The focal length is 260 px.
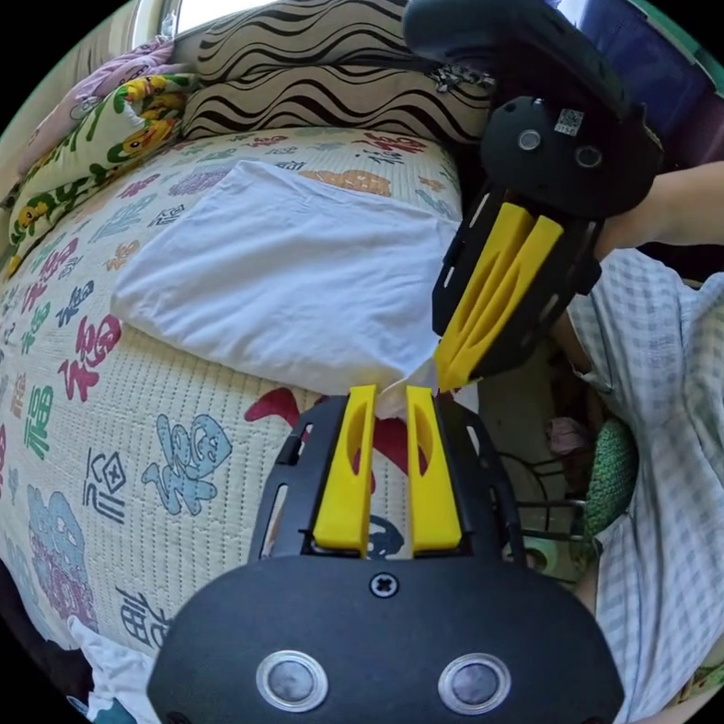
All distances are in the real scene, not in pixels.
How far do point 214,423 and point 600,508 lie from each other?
34.7cm

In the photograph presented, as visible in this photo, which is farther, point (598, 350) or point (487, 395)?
point (487, 395)

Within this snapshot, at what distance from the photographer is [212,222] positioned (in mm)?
225

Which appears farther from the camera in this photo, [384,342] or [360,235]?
[360,235]

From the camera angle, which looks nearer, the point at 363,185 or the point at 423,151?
the point at 363,185

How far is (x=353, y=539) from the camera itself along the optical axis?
5.8cm

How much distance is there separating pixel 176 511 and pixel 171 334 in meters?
0.137

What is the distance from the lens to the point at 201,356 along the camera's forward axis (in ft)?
0.609

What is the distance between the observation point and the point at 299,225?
0.241 meters

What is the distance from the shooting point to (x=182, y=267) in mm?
200

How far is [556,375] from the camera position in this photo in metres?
0.707

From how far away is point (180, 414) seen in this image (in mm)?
171

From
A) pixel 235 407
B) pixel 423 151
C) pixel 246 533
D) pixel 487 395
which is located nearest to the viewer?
pixel 246 533

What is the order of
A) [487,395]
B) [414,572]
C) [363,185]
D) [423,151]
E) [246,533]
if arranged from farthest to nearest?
[487,395], [423,151], [363,185], [246,533], [414,572]

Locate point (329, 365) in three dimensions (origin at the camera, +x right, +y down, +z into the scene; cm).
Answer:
(-2.3, 0.2, 18.2)

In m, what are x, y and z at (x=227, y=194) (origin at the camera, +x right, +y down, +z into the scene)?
(-0.161, -0.197, 0.248)

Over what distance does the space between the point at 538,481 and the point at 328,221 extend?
2.492 ft

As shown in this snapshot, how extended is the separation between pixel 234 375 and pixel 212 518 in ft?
0.347

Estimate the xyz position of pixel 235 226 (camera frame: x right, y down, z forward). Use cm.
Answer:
(-12.9, -13.7, 22.7)

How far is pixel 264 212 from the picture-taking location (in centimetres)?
24.3

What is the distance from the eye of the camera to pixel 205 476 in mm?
153

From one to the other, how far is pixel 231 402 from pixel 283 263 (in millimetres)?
126

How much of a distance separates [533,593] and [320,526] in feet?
0.185
